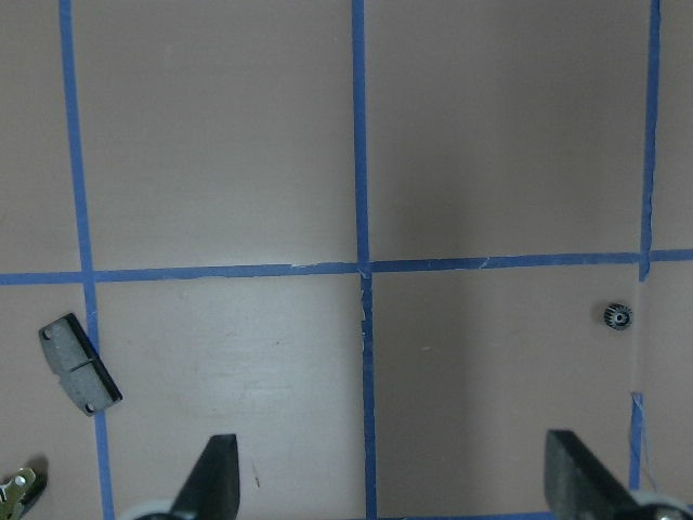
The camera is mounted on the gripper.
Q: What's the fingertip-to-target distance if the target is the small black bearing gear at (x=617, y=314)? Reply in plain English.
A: The distance separating the small black bearing gear at (x=617, y=314) from the fingertips is 0.350 metres.
